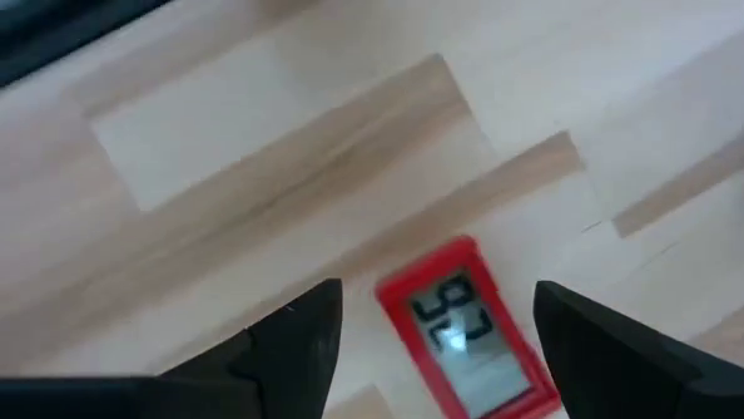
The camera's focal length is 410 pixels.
Input: In the end effector's frame, what displacement reaches the red timer located at (477, 361)?
Output: It needs 0.016 m to the right, 0.036 m down and 0.019 m forward.
